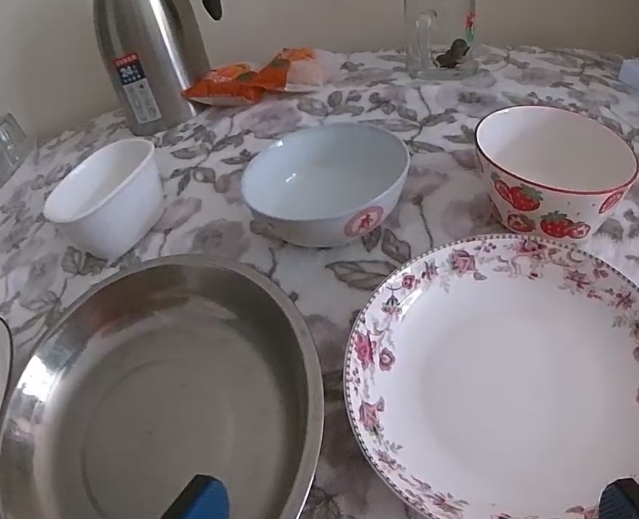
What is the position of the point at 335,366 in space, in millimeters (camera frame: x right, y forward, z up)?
(8, 251, -61)

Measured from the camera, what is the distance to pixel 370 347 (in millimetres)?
233

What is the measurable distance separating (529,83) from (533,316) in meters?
0.351

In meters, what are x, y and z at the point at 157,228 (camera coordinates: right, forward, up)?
(-0.148, 0.390, 0.033)

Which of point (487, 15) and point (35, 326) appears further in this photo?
point (487, 15)

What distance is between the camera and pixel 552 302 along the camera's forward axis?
9.55 inches

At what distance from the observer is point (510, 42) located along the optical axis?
1.899ft

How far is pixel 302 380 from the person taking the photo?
0.219 meters

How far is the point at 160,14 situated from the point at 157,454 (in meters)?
0.477

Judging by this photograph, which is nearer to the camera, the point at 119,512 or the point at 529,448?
the point at 529,448

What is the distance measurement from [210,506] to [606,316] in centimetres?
23.7

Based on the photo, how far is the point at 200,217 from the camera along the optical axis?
383 mm

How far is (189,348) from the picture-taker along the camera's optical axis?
284 mm

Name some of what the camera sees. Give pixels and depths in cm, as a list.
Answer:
- floral plate [518, 386]: 21.3 cm
- pale blue bowl [326, 183]: 33.4 cm
- strawberry bowl [555, 172]: 31.6 cm

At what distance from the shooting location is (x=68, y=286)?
36.9 centimetres

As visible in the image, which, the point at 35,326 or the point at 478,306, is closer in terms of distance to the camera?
the point at 478,306

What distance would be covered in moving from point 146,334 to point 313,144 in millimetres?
186

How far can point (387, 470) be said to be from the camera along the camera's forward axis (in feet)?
0.585
